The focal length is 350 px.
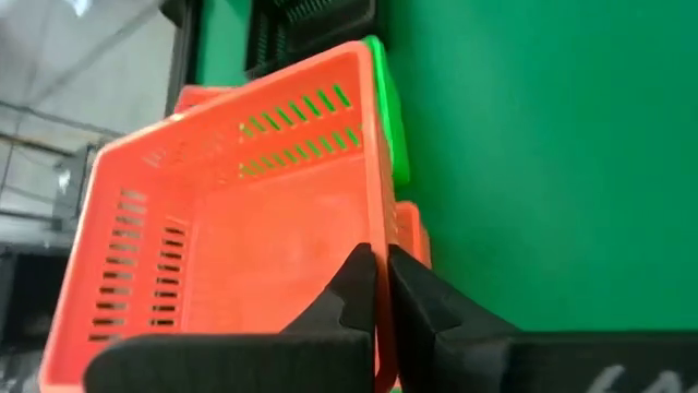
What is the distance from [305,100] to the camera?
146 millimetres

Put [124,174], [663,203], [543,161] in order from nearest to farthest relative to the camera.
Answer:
[124,174], [663,203], [543,161]

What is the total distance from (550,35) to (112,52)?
3438 mm

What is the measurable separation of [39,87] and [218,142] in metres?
4.690

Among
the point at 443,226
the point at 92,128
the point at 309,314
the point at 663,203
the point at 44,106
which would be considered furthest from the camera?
the point at 44,106

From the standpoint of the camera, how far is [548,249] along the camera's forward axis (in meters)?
0.232

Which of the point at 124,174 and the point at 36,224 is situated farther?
the point at 36,224

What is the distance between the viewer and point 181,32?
22.18 inches

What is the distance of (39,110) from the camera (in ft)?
11.105

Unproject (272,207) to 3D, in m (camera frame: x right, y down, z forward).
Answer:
(-0.041, 0.004, 0.183)

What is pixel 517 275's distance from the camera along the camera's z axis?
0.783ft

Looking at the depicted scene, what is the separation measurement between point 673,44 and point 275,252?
27.6 centimetres

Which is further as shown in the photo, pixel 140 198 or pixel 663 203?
pixel 663 203

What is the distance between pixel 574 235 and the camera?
8.92 inches

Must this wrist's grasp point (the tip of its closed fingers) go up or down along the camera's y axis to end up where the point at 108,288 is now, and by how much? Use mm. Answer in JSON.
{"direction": "down", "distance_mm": 24}

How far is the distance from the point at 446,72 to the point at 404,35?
0.068m

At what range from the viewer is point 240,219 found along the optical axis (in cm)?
19.0

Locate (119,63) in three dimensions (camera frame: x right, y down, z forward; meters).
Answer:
(-1.781, -1.045, 2.677)

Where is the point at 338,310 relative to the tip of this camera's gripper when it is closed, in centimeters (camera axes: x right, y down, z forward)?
(-1.3, 0.1, -4.5)

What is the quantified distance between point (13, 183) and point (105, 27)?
148.7cm

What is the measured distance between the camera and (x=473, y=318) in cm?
6.1

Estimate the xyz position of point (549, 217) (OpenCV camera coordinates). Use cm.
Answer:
(13.3, 1.2, 23.6)

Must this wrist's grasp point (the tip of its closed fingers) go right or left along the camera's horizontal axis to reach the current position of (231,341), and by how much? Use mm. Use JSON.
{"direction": "left", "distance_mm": 22}

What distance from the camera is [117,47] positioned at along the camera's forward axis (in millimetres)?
2784

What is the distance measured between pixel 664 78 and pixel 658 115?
2.5 cm

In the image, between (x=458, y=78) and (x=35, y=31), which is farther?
(x=35, y=31)

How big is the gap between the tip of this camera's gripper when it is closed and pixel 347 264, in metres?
0.025
